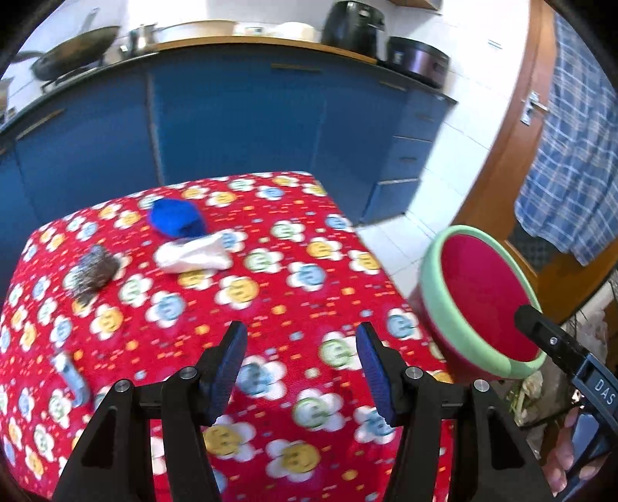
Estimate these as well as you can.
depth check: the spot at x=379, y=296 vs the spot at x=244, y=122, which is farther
spot at x=244, y=122
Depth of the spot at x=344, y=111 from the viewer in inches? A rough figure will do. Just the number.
25
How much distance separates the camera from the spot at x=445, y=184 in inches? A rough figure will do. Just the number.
42
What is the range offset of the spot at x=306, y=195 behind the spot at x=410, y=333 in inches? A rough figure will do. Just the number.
5
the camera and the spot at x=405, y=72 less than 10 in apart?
no
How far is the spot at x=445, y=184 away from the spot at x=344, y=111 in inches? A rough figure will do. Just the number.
30
